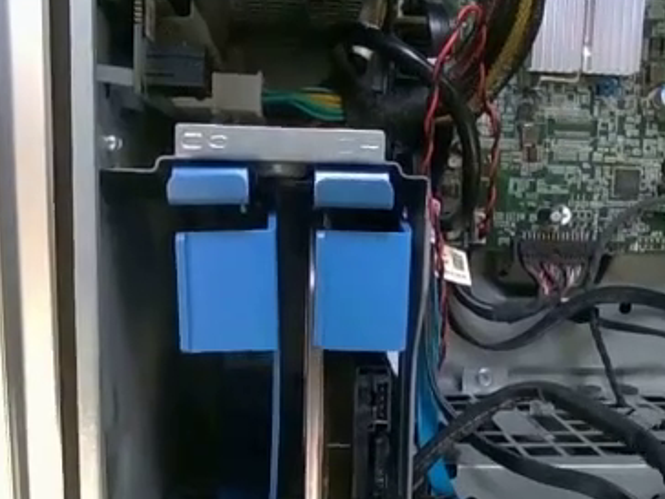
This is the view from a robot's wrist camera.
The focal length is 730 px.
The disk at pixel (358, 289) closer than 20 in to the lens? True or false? True
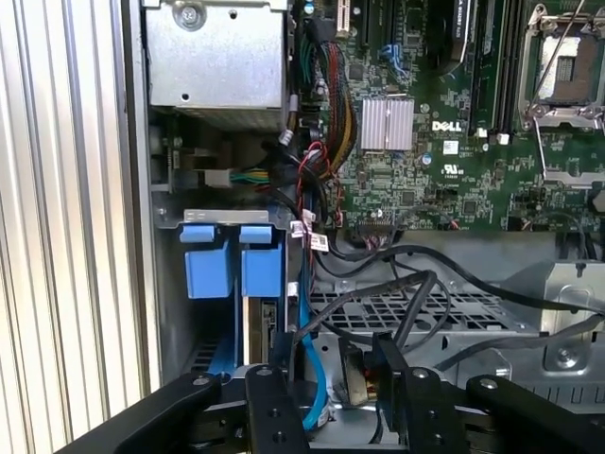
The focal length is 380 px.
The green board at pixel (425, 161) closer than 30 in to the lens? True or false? True
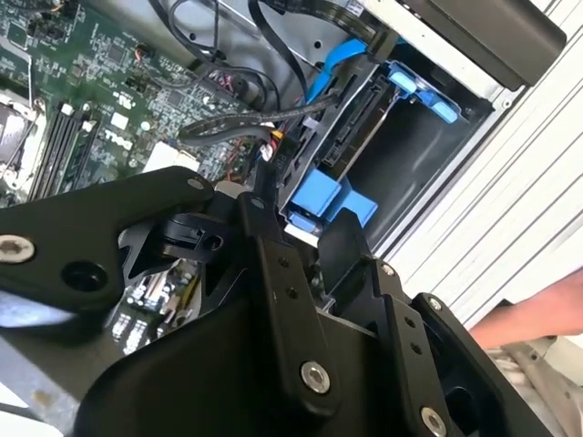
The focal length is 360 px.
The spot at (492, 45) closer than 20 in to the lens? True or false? True
